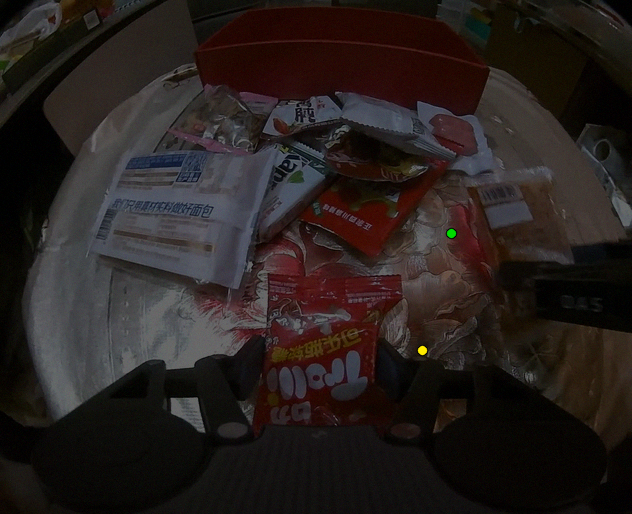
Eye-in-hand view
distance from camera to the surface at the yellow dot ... 16.1 cm
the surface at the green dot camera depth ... 19.3 cm
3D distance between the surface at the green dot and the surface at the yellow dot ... 8.7 cm
